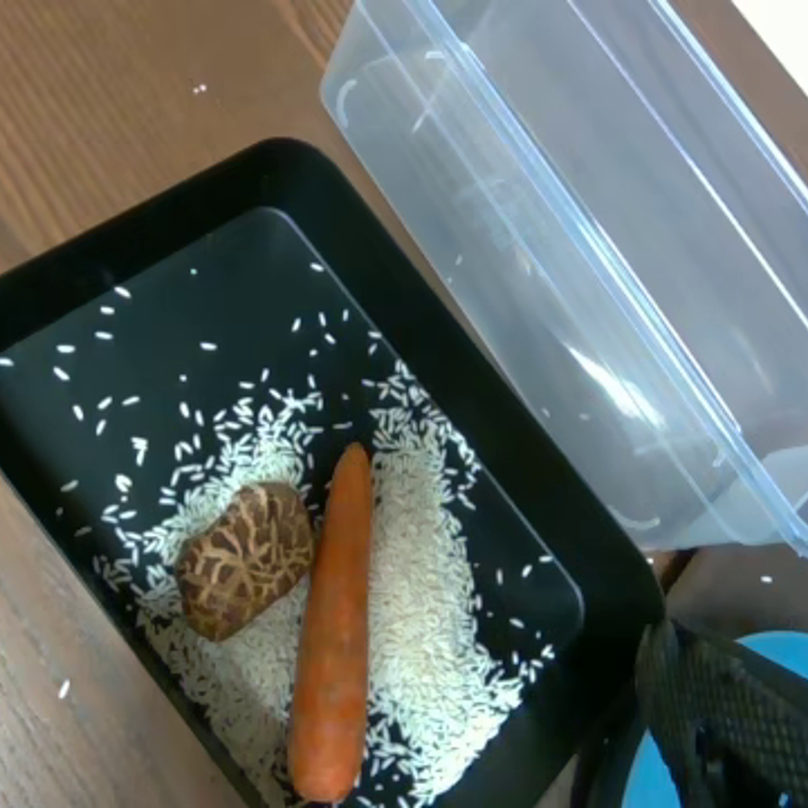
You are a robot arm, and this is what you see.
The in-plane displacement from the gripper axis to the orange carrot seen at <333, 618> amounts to 1 inch to the right and 5 inches down.
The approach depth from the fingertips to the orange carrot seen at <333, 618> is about 6 inches.
